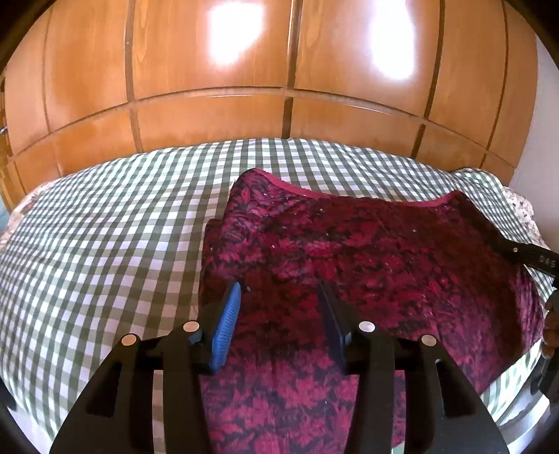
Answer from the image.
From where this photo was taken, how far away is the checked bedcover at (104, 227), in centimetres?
25.2 centimetres.

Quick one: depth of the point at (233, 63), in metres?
0.359 metres.

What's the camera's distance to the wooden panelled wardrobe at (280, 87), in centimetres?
41.0 centimetres.

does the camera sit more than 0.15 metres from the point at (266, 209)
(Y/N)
Y.

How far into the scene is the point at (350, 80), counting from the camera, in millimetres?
396 millimetres.

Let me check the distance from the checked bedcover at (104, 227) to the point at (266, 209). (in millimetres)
261 millimetres.

